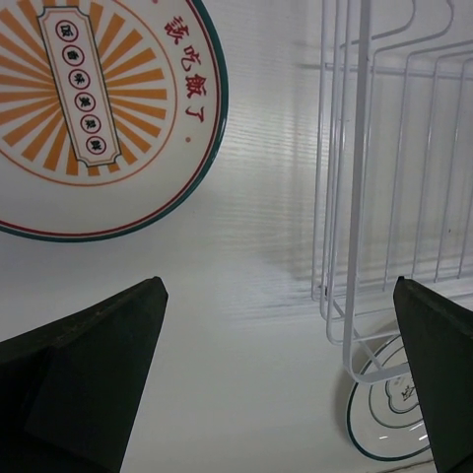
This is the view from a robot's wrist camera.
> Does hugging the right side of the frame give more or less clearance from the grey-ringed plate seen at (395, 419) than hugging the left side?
less
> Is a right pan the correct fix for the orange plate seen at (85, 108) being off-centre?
no
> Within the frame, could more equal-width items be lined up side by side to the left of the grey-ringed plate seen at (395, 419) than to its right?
yes
